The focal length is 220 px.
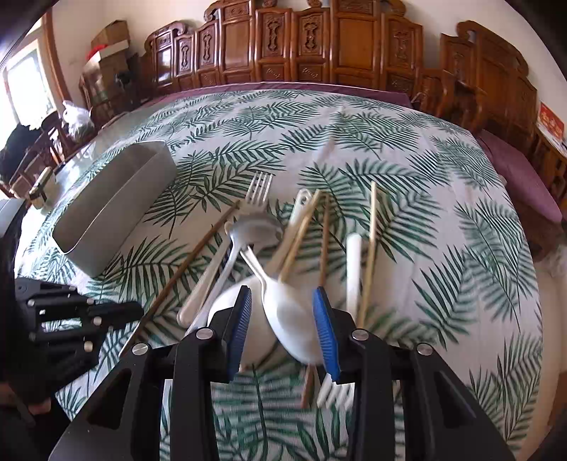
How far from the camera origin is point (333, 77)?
90.6 centimetres

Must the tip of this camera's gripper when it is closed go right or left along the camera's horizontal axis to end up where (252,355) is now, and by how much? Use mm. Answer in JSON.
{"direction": "left", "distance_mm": 21}

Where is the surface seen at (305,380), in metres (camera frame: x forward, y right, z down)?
(0.131, 0.016, 0.100)

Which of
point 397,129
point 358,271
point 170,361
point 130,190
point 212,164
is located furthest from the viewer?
point 397,129

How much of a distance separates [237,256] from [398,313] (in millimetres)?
150

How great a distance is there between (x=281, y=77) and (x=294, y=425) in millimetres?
1386

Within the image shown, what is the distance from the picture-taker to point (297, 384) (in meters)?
0.13

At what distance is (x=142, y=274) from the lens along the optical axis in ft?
0.64

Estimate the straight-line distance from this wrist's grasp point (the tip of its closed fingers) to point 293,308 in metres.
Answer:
0.009

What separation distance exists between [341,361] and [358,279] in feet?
0.36

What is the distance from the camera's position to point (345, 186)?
0.804ft

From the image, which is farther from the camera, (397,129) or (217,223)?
(397,129)

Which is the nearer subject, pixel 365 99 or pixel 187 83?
pixel 365 99

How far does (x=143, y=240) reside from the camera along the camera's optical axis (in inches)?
8.75

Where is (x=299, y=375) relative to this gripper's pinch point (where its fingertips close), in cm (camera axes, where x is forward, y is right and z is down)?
(0.5, 1.1, 6.1)

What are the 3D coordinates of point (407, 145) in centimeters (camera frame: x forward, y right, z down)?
(30.2, 21.3, -15.9)

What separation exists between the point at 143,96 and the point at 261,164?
2006 millimetres

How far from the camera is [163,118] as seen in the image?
1.647ft

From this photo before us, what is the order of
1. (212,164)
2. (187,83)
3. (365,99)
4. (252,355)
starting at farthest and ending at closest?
1. (187,83)
2. (365,99)
3. (212,164)
4. (252,355)

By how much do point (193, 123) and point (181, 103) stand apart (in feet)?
0.90

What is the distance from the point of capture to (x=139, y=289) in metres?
0.18

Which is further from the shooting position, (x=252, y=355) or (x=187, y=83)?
(x=187, y=83)

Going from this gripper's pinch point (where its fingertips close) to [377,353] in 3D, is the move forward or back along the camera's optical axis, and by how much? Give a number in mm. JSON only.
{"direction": "back", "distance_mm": 63}

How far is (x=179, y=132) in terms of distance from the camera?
0.40m

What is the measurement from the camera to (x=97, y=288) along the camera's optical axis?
0.609 feet

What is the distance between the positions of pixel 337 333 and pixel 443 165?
1.131 feet

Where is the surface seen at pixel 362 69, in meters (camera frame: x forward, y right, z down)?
(0.815, 0.415, -0.876)
